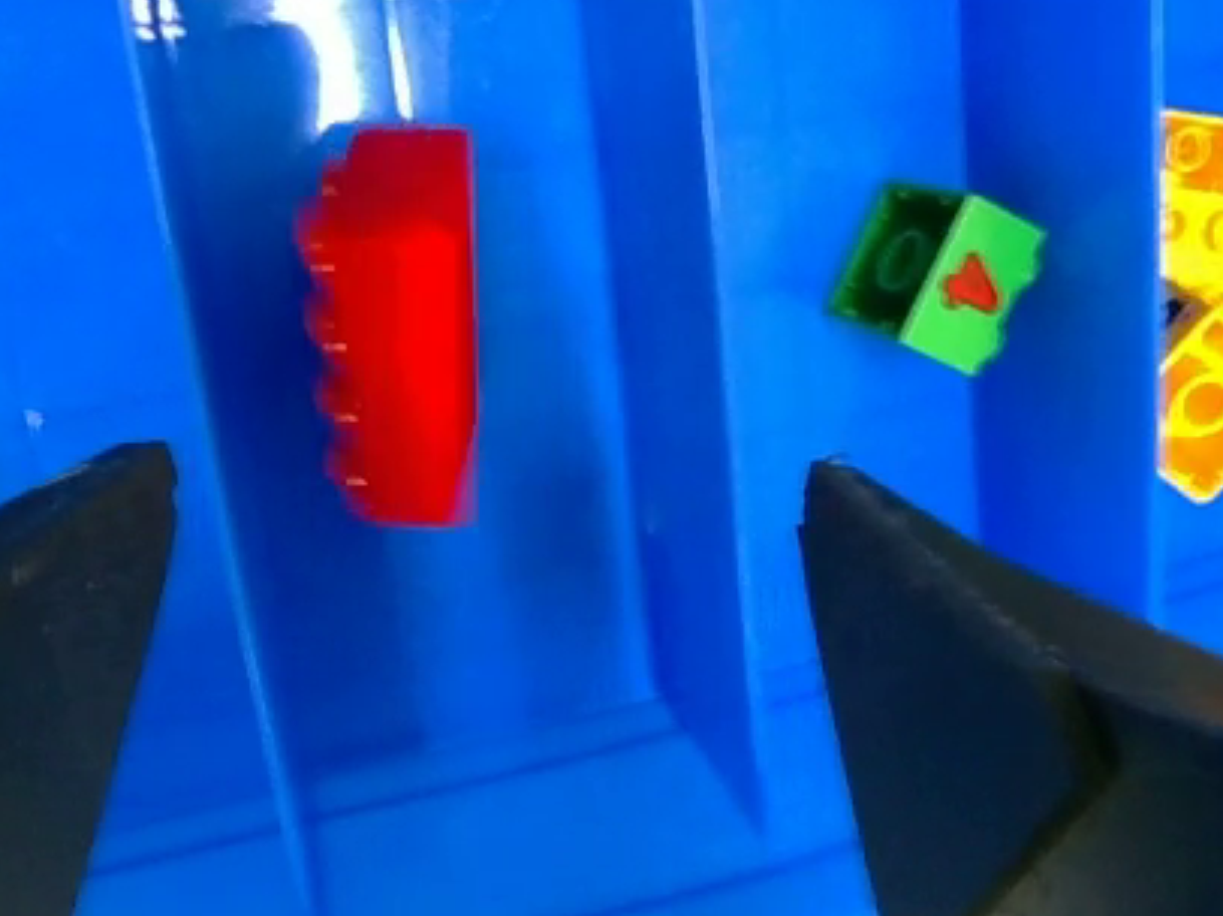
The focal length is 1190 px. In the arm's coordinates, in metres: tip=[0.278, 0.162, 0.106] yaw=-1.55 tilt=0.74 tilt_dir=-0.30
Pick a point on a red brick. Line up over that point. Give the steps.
Red brick: at (396, 320)
Where the gripper would land: (422, 413)
Gap right in the picture: about -0.004 m
Gap up in the picture: about 0.016 m
Picture right, in the arm's axes = (cos(yaw), sin(yaw)) = (cos(-1.55), sin(-1.55)) = (0.021, -1.000)
Picture up, in the arm's axes = (-sin(yaw), cos(yaw)) = (1.000, 0.021)
Move = gap right * picture right + gap up * picture up = -0.004 * (0.021, -1.000) + 0.016 * (1.000, 0.021) = (0.016, 0.004) m
New position = tip + move = (0.278, 0.162) + (0.016, 0.004) = (0.294, 0.166) m
Distance to move = sqrt(0.016^2 + 0.004^2) = 0.016 m
Lined up to begin with (within 0.02 m)? 0.016 < 0.02, so yes
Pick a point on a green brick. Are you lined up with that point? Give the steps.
Green brick: at (938, 278)
Where the gripper would land: (422, 413)
Gap right in the picture: about 0.102 m
Gap up in the picture: about 0.017 m
Picture right, in the arm's axes = (cos(yaw), sin(yaw)) = (cos(-1.55), sin(-1.55)) = (0.021, -1.000)
Picture up, in the arm's axes = (-sin(yaw), cos(yaw)) = (1.000, 0.021)
Move = gap right * picture right + gap up * picture up = 0.102 * (0.021, -1.000) + 0.017 * (1.000, 0.021) = (0.019, -0.102) m
New position = tip + move = (0.278, 0.162) + (0.019, -0.102) = (0.297, 0.060) m
Distance to move = sqrt(0.019^2 + (-0.102)^2) = 0.104 m
Lined up (within 0.02 m)? 0.104 >= 0.02, so no
